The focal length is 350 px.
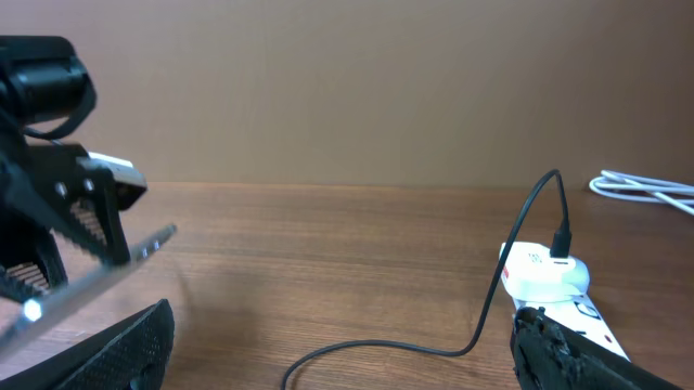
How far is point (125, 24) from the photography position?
588 mm

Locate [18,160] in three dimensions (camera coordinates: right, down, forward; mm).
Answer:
(-206, -21, 221)

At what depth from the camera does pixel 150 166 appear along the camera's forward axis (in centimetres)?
70.1

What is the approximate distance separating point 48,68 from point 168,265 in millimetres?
250

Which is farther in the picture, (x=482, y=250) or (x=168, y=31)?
(x=168, y=31)

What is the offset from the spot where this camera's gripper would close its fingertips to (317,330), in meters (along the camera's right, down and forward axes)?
(-0.025, 0.096, 0.241)

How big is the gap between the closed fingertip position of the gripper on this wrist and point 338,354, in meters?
0.24

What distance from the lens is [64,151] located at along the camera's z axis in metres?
0.26

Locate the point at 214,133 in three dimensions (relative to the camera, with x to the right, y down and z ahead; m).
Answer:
(-0.240, -0.112, 0.651)

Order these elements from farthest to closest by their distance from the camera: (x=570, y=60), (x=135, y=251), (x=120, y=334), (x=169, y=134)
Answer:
(x=169, y=134), (x=570, y=60), (x=135, y=251), (x=120, y=334)

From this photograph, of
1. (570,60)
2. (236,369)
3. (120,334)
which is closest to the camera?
(120,334)

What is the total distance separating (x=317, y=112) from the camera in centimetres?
60.5

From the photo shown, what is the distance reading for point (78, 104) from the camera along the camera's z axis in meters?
0.32

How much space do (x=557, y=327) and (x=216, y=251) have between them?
17.65 inches

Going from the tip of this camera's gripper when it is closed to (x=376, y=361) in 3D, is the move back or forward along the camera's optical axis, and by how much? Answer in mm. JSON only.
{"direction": "forward", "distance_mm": 208}

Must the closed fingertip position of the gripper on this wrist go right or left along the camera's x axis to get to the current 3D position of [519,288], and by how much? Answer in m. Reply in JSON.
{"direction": "right", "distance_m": 0.163}

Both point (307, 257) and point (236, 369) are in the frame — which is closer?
point (236, 369)

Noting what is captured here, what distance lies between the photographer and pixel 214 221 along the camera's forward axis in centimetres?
54.7

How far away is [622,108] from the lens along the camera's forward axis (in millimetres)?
534

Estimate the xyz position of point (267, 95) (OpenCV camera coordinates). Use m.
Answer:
(-0.131, -0.169, 0.606)

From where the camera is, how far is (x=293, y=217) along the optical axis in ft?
1.79

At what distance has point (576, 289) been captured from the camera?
312 millimetres

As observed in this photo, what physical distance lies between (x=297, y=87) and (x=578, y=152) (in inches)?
18.73

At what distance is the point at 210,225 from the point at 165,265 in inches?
4.02

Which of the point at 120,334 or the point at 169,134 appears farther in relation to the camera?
the point at 169,134

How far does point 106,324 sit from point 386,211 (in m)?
0.38

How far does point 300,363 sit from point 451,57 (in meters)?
0.47
